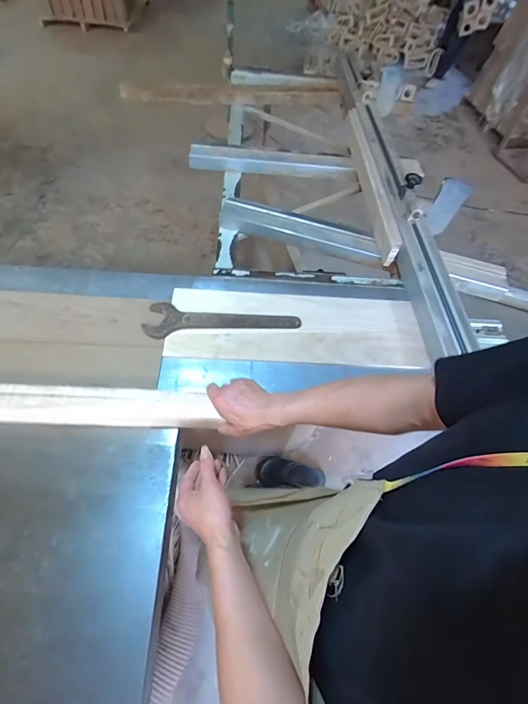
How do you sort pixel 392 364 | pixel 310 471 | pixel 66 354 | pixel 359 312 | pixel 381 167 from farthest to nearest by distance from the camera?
pixel 310 471
pixel 381 167
pixel 359 312
pixel 392 364
pixel 66 354

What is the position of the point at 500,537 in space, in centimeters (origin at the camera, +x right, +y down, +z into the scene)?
(13.0, 10.2, 19.2)

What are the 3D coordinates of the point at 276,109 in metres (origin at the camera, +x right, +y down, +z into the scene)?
(0.063, -1.217, 1.689)

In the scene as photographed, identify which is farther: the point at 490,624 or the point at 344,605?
the point at 344,605

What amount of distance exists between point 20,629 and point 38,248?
89.26 inches

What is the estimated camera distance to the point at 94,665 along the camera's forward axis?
472 millimetres

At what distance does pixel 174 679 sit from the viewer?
42.41 inches

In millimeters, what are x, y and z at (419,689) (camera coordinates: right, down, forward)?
(85, 186, 193)

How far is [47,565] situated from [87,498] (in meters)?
0.10

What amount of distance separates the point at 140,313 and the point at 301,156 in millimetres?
908

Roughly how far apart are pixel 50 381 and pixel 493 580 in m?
0.75

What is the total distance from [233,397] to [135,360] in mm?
266

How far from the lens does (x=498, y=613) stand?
0.18m

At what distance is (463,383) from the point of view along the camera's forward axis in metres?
0.38

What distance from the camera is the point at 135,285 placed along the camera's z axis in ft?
2.68

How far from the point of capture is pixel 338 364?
2.519 feet

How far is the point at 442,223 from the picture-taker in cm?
105.0

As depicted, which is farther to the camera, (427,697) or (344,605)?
(344,605)

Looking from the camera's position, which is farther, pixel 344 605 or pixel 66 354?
pixel 66 354

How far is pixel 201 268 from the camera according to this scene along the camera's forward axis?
7.465 feet

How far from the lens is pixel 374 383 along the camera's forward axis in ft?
1.65

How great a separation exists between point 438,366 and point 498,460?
0.662 feet

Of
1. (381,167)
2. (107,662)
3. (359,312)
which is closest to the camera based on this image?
(107,662)
